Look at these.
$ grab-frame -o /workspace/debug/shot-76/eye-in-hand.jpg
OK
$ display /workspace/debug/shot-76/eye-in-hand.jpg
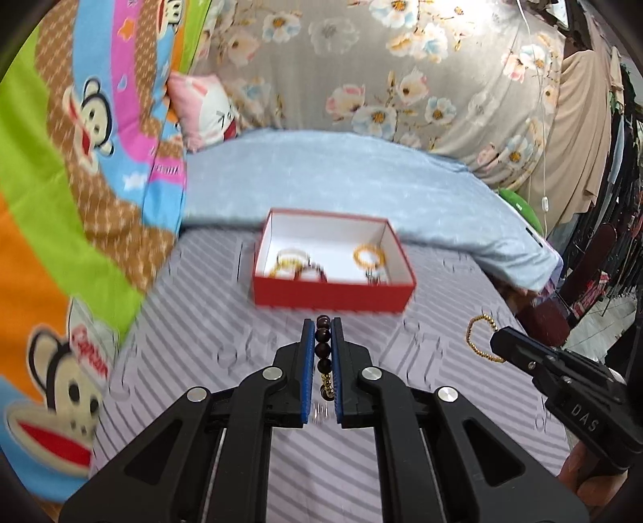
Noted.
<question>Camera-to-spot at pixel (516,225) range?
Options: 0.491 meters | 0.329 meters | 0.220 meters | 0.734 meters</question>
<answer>0.734 meters</answer>
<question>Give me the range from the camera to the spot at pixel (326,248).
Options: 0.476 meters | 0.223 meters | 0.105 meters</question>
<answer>0.476 meters</answer>
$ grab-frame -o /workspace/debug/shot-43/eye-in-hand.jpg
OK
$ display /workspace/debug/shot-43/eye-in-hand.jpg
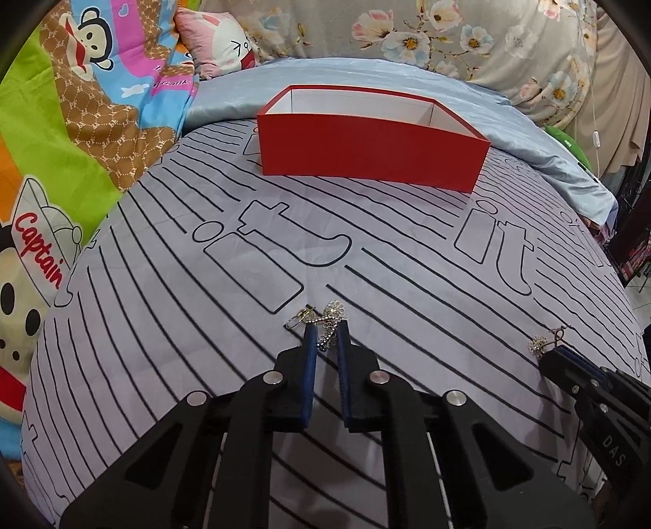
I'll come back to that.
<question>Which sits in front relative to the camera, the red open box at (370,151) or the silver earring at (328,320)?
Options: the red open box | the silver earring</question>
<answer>the silver earring</answer>
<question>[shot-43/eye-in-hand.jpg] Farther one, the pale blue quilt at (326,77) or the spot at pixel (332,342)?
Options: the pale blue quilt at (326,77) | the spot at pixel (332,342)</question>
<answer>the pale blue quilt at (326,77)</answer>
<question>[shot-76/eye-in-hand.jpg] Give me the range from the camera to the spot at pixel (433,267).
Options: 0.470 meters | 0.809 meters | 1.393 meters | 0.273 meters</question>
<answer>0.470 meters</answer>
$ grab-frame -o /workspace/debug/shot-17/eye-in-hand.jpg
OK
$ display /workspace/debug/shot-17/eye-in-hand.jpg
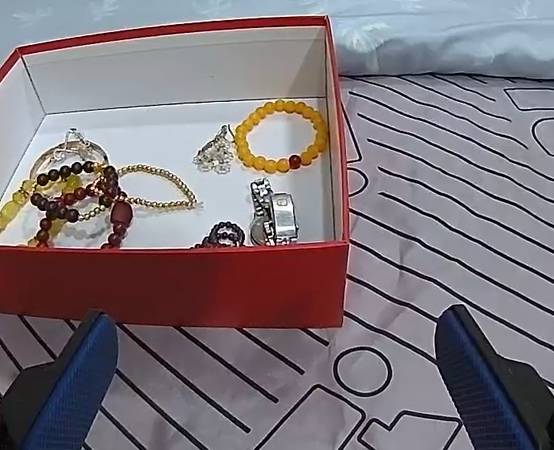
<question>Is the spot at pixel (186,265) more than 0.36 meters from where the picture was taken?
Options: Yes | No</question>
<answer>No</answer>
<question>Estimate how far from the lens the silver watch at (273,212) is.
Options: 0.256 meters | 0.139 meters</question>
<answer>0.256 meters</answer>
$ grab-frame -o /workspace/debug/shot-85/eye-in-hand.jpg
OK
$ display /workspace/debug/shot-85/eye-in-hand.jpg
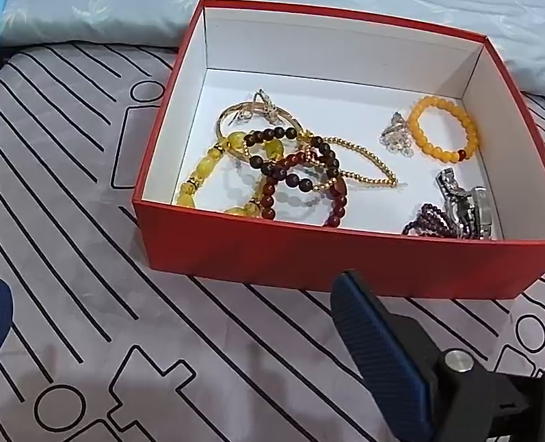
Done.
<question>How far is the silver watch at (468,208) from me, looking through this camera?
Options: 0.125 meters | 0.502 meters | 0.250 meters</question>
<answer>0.250 meters</answer>
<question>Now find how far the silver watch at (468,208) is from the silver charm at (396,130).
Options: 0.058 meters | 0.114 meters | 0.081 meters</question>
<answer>0.081 meters</answer>
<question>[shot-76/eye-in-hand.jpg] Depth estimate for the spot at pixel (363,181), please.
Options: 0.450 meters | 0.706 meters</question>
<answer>0.706 meters</answer>
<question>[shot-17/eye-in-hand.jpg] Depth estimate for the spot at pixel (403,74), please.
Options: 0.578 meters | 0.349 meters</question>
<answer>0.349 meters</answer>
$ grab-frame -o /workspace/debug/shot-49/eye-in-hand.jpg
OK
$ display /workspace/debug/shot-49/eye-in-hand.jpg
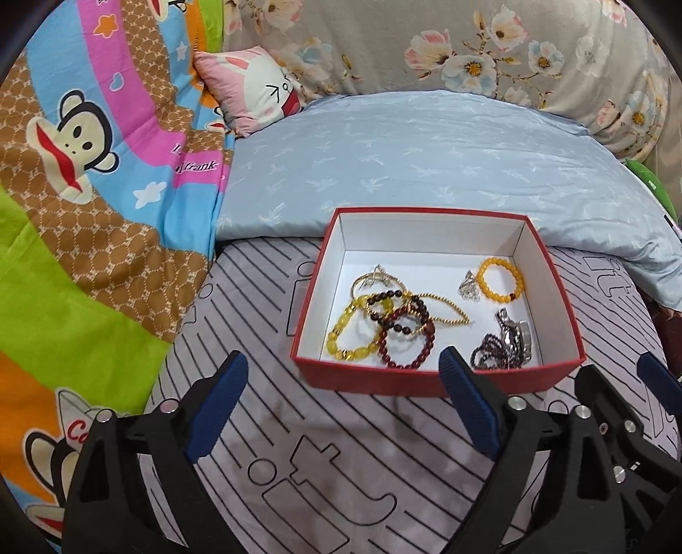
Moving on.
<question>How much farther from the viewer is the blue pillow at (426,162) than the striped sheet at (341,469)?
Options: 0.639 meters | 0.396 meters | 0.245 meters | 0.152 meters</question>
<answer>0.245 meters</answer>
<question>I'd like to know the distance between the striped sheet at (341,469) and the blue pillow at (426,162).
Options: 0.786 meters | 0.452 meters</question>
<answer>0.452 meters</answer>
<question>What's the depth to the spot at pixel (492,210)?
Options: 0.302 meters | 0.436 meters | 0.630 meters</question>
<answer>0.302 meters</answer>
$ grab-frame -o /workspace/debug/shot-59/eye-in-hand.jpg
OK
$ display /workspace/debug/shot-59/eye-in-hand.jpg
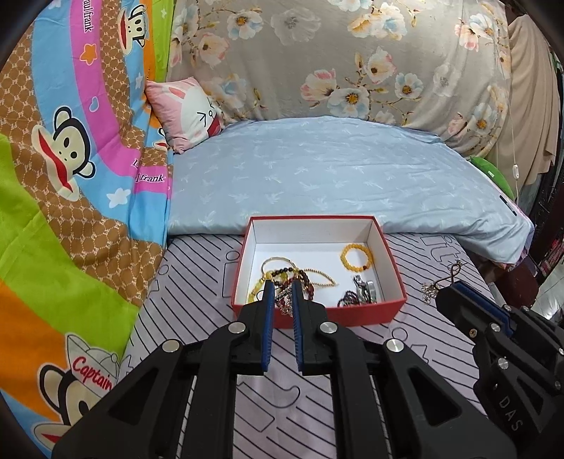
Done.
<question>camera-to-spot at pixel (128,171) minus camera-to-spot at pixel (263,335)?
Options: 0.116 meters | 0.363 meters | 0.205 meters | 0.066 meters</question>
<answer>0.363 meters</answer>
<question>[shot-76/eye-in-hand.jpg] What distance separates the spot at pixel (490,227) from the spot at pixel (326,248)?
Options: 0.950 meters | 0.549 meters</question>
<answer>0.549 meters</answer>
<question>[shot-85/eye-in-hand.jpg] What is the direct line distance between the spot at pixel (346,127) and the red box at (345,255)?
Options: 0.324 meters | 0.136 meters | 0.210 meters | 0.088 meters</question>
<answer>0.136 meters</answer>
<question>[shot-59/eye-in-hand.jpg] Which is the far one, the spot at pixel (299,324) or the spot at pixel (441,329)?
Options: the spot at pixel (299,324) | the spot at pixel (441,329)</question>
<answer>the spot at pixel (441,329)</answer>
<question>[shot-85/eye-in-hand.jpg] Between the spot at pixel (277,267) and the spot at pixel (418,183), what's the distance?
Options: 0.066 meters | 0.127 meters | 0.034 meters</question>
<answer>0.127 meters</answer>
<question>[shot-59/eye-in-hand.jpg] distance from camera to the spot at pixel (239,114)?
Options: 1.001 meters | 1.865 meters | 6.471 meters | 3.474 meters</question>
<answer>1.001 meters</answer>
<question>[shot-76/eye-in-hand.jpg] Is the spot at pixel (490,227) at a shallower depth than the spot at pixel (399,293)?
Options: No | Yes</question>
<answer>No</answer>
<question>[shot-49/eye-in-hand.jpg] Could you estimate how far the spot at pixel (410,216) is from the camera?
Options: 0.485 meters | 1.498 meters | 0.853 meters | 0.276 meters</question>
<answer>0.276 meters</answer>
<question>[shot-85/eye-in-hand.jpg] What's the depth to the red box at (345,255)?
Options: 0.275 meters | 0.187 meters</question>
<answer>0.187 meters</answer>
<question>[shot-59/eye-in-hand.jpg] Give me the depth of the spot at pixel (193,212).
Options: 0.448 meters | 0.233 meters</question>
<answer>0.448 meters</answer>
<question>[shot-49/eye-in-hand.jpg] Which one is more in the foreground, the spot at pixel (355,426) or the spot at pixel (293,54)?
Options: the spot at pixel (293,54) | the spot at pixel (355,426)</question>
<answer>the spot at pixel (355,426)</answer>
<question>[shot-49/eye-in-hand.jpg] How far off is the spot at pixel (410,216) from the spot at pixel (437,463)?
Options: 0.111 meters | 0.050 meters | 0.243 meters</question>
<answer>0.243 meters</answer>
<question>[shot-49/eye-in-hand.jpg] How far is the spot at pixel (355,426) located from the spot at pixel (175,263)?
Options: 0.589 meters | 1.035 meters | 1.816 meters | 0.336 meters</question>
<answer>0.336 meters</answer>
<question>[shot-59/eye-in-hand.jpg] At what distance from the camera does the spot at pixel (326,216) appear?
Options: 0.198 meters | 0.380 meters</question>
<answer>0.380 meters</answer>
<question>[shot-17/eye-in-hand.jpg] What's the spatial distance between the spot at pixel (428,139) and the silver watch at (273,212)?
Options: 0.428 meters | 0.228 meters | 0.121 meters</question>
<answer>0.121 meters</answer>
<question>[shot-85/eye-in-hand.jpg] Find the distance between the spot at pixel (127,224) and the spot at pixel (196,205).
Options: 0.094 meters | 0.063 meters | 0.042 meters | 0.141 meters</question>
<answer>0.042 meters</answer>
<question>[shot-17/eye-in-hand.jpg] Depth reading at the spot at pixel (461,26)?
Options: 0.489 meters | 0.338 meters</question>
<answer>0.338 meters</answer>
